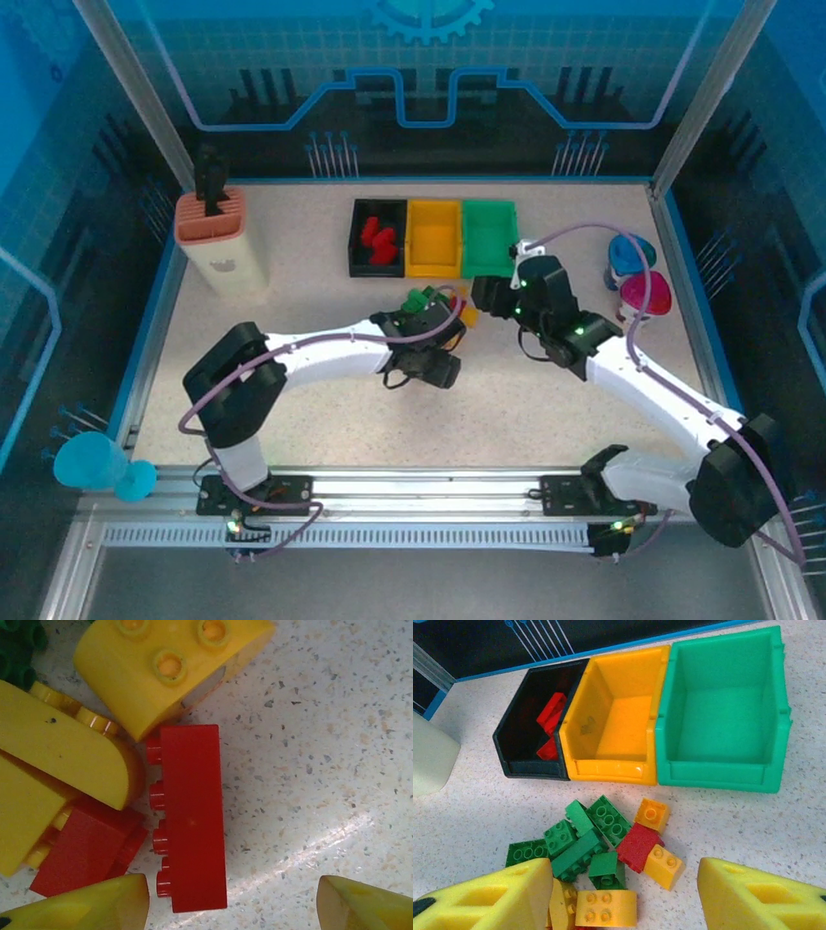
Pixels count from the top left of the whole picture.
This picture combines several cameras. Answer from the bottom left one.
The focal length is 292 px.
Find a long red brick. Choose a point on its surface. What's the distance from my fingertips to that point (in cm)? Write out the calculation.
Where the fingertips would meet: pixel (232, 890), depth ≈ 9.3 cm
Long red brick: pixel (189, 818), depth ≈ 9.7 cm
Forward = object depth − fingertip depth = 9.7 − 9.3 = 0.4 cm
Right of the fingertips ≈ -1.4 cm
Down from the fingertips ≈ -2.3 cm
Straight-line distance = √(forward² + right² + down²) = √(0.4² + (-1.4)² + (-2.3)²) = 2.7 cm
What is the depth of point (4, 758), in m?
0.088
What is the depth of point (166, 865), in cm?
10.1
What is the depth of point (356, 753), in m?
0.133
